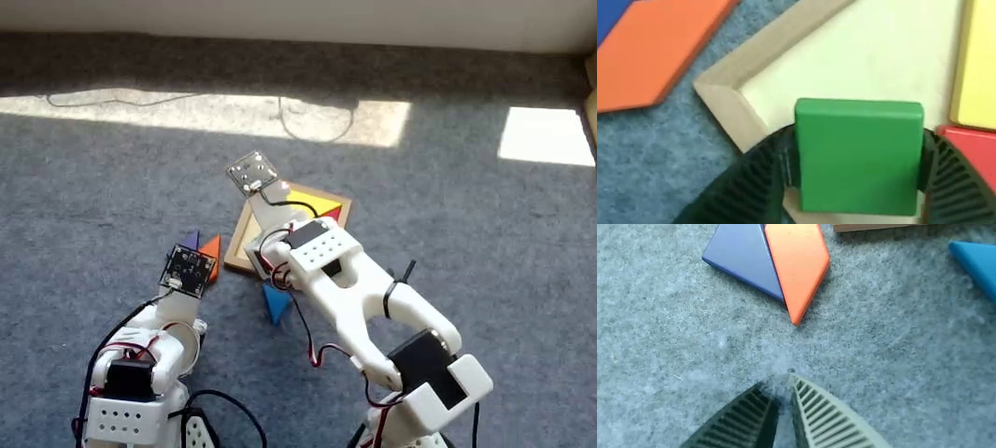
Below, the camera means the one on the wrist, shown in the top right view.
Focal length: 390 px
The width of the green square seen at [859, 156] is 35 millimetres.
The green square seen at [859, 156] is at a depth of 113 millimetres.
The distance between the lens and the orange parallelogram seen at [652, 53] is 128 millimetres.
